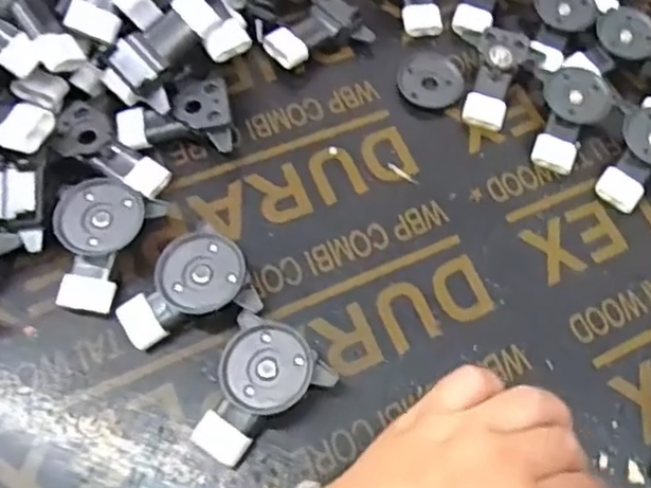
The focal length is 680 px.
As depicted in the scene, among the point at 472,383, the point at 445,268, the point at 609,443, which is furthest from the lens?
the point at 445,268

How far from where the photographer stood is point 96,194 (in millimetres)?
385

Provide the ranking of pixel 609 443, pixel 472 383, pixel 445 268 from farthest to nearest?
pixel 445 268 → pixel 609 443 → pixel 472 383

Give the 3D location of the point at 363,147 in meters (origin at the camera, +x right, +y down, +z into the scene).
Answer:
(0.025, -0.061, 0.427)

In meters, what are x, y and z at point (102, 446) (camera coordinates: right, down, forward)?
(-0.106, 0.097, 0.356)

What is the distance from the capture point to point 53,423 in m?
0.359

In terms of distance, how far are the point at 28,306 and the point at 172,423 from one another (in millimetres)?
101

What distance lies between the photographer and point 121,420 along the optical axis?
361 mm

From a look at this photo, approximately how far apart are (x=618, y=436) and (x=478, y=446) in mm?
127

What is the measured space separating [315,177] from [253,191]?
0.038m

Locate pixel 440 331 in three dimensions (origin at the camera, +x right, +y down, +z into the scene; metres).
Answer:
(0.065, 0.049, 0.376)

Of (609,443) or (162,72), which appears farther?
(162,72)

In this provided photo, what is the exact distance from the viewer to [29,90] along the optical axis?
41.4 centimetres

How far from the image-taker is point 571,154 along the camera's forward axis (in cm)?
41.3

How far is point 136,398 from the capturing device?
366 mm

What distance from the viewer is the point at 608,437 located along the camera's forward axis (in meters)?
0.351

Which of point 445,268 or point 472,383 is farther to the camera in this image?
point 445,268

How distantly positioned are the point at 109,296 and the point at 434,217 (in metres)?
0.185

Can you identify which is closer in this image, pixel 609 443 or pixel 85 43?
pixel 609 443

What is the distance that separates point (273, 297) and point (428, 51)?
0.663 ft

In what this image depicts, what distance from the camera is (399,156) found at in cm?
42.2

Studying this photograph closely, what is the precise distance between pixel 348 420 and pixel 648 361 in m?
0.170

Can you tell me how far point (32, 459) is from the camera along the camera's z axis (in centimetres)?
35.4
